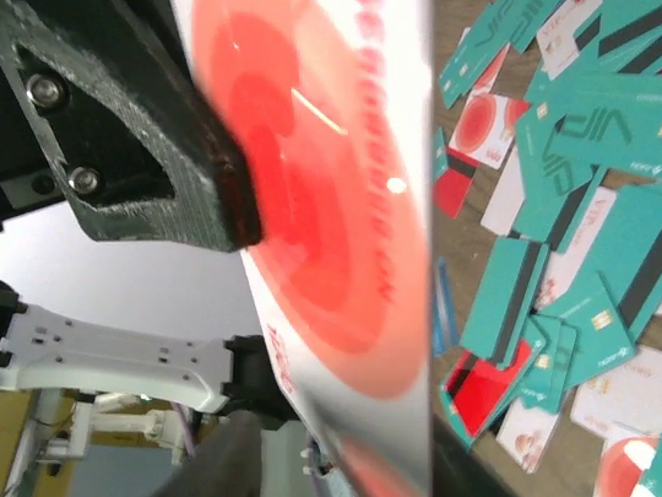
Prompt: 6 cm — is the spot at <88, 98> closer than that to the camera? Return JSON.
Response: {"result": false}

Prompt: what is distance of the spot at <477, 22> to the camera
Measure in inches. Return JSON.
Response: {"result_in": 17.8}

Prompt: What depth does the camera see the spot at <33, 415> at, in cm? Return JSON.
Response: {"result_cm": 83.0}

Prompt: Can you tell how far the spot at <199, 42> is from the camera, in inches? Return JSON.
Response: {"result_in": 2.6}

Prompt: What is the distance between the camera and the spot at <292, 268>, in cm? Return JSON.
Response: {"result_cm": 7.0}

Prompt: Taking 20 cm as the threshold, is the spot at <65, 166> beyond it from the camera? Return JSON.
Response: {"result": false}

